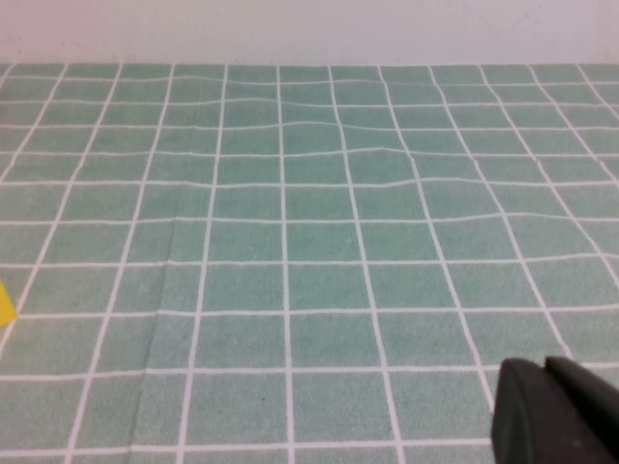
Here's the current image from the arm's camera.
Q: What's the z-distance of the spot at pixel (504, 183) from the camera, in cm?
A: The spot at pixel (504, 183) is at a depth of 44.7cm.
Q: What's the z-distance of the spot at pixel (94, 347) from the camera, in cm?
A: The spot at pixel (94, 347) is at a depth of 30.9cm.
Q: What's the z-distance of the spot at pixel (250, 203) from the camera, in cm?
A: The spot at pixel (250, 203) is at a depth of 41.4cm.
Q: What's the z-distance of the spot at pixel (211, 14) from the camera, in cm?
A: The spot at pixel (211, 14) is at a depth of 56.1cm.
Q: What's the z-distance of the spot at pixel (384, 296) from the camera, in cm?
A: The spot at pixel (384, 296) is at a depth of 34.8cm.
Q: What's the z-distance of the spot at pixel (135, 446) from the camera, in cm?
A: The spot at pixel (135, 446) is at a depth of 26.7cm.
